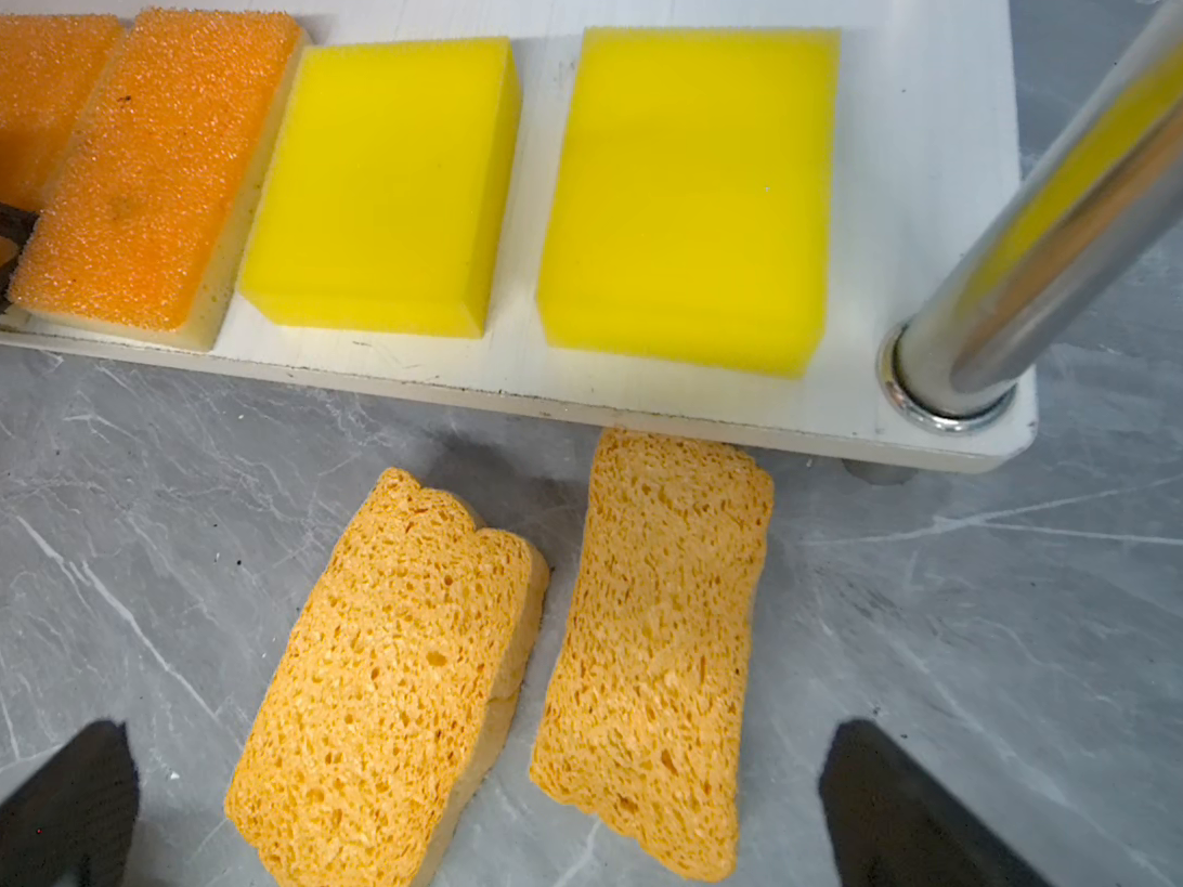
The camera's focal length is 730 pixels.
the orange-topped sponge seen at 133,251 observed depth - 23.4 centimetres.
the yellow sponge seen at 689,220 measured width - 6.8 centimetres.
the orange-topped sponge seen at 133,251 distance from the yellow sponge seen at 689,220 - 17.1 centimetres.
